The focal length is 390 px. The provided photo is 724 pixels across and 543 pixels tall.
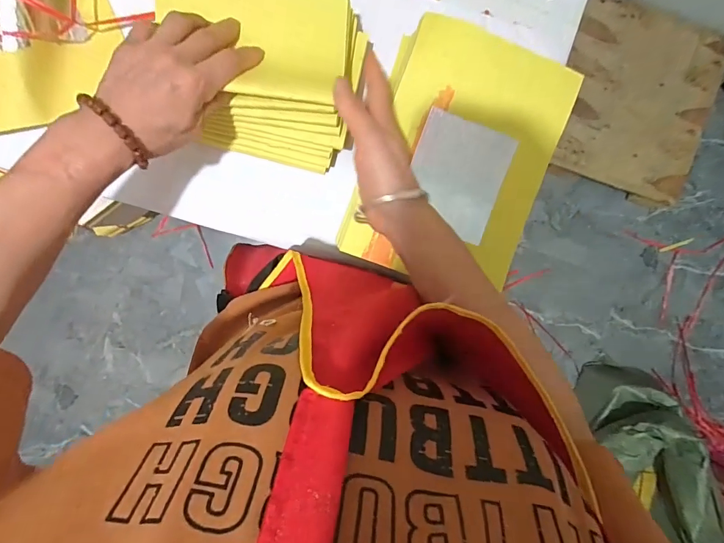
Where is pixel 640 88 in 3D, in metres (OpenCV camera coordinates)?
(0.836, -0.549, 1.189)

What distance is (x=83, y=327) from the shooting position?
127.8 cm

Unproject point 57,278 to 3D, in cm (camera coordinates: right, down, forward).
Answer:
(-92.9, 2.2, 119.4)

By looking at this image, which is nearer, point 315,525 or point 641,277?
point 315,525

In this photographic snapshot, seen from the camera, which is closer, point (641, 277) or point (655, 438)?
point (655, 438)

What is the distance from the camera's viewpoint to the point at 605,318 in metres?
1.480

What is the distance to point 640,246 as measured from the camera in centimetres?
142.0

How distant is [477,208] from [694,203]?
61.70 inches

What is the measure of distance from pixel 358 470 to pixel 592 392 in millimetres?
1615

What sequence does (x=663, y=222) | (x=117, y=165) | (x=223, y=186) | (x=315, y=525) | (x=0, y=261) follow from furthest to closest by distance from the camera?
(x=663, y=222), (x=223, y=186), (x=117, y=165), (x=0, y=261), (x=315, y=525)

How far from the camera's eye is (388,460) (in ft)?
0.550

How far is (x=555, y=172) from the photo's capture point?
1319mm

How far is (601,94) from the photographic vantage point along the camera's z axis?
1230 mm

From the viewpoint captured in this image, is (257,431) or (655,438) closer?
(257,431)

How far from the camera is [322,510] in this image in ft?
0.456

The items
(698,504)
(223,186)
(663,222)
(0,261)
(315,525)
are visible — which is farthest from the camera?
(663,222)

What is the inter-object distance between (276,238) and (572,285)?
52.13 inches

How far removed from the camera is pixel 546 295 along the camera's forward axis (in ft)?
4.707

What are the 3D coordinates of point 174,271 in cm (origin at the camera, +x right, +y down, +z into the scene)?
(-62.6, -0.1, 130.5)

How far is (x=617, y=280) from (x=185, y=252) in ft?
5.054

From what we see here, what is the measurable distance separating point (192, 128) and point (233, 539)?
0.276 meters

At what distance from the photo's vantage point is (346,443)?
0.536 ft

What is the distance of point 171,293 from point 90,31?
1051 mm
